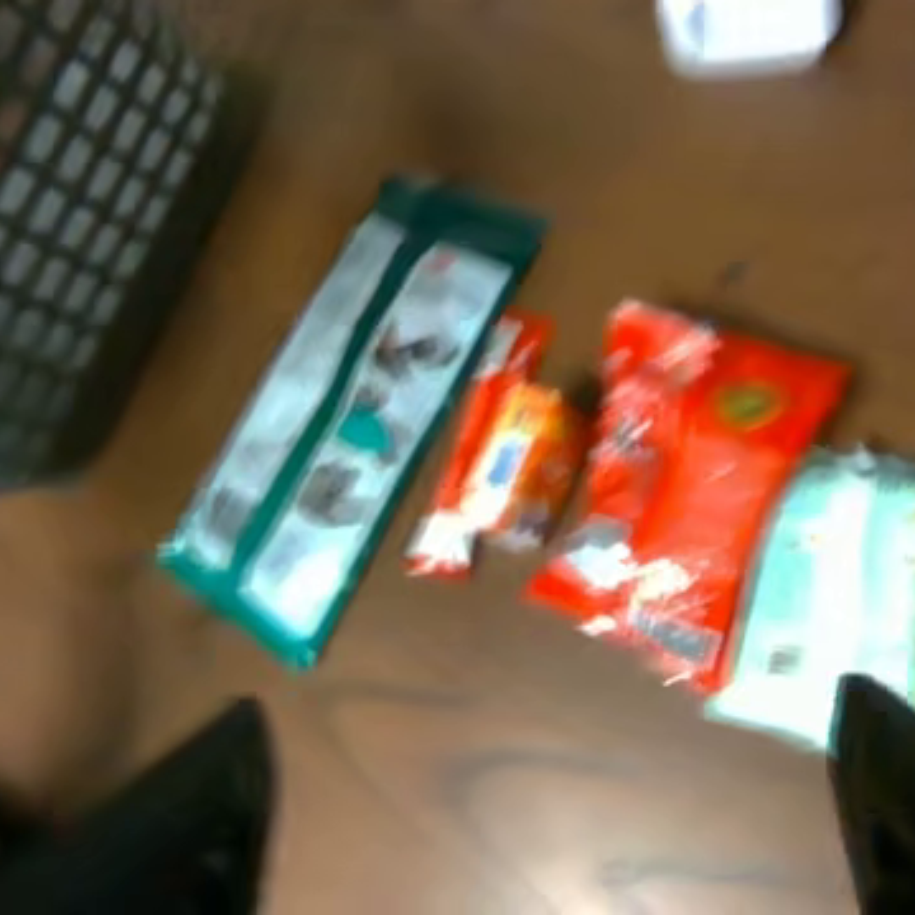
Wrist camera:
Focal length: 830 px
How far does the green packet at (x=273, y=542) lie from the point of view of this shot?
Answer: approximately 49.5 cm
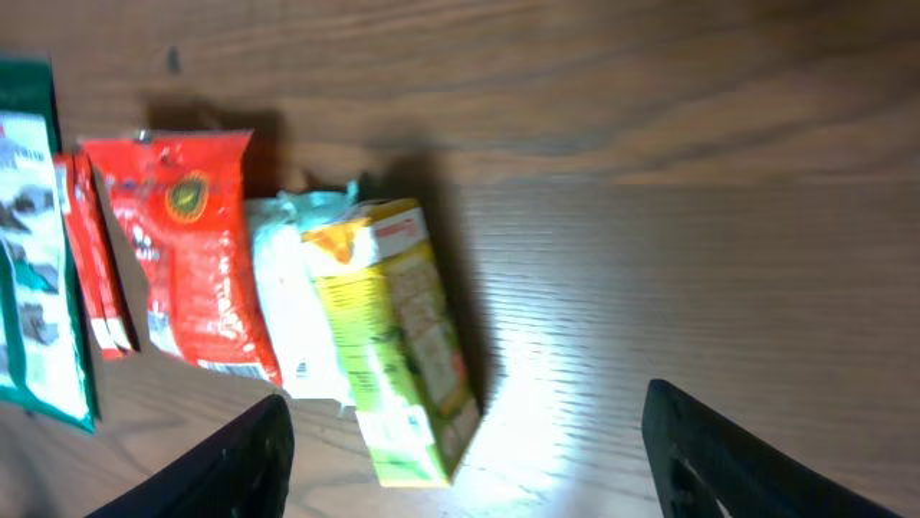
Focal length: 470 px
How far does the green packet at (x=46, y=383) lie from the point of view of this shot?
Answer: approximately 39.2 cm
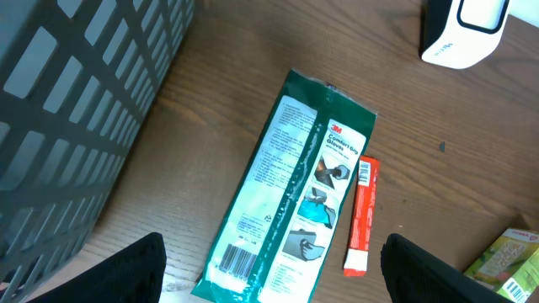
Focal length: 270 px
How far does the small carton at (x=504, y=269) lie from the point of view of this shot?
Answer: approximately 35.6 cm
